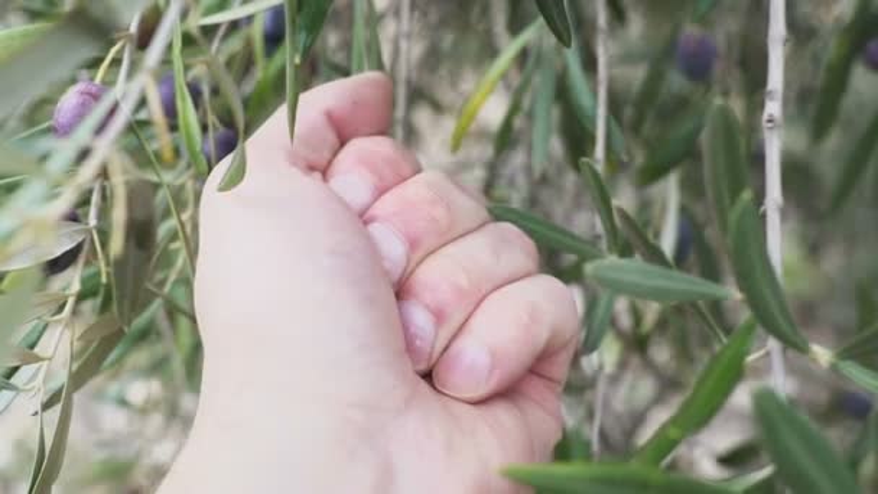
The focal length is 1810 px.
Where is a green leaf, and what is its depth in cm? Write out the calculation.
Pixel: (760, 275)
Edge pixels: (735, 204), (790, 347)
Size in the image = √((790 - 735)² + (347 - 204)²) = 153 px
Physical size ≈ 3.9 cm
Depth = focal length · physical size / size in the image = 1810 · 3.9 / 153 = 46.1 cm
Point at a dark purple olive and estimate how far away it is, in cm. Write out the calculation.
Pixel: (67, 254)
Edge pixels: (57, 273), (78, 215)
Size in the image = √((78 - 57)² + (273 - 215)²) = 62 px
Physical size ≈ 2.0 cm
Depth = focal length · physical size / size in the image = 1810 · 2.0 / 62 = 58.4 cm
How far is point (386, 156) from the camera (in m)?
0.675
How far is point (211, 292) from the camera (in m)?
0.604
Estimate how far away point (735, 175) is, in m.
0.487
